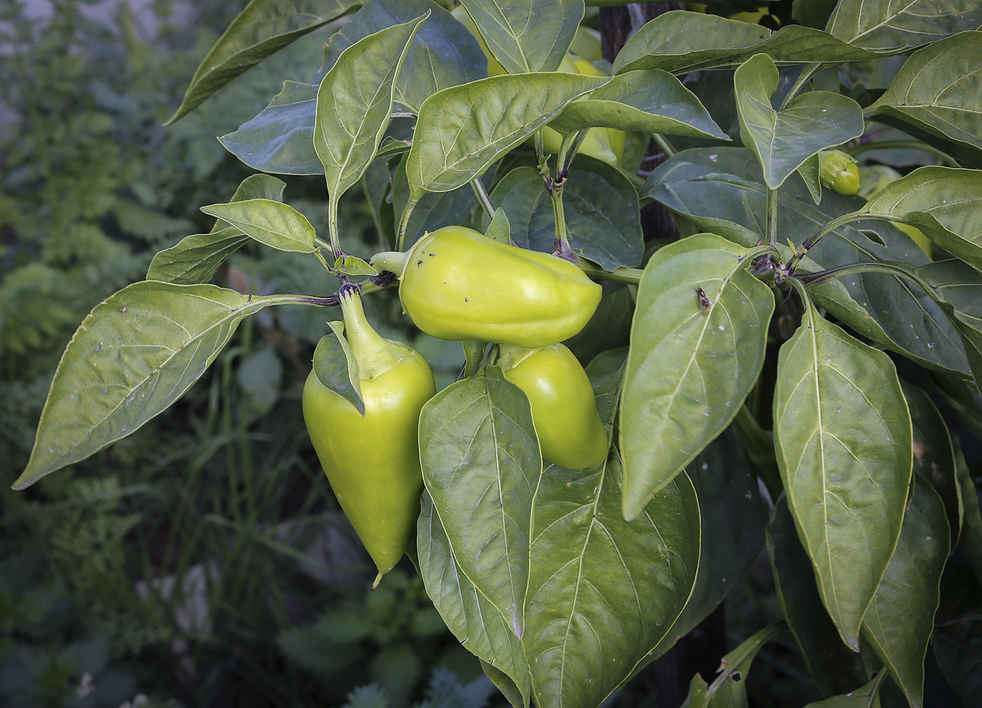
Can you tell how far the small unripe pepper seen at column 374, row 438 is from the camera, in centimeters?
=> 33.6 cm
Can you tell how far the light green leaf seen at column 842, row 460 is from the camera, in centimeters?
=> 31.8 cm
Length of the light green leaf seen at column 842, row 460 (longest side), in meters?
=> 0.127 m
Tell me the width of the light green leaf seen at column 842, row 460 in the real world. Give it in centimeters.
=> 4.6 cm
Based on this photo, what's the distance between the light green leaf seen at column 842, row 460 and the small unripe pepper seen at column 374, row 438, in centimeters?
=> 16.9 cm
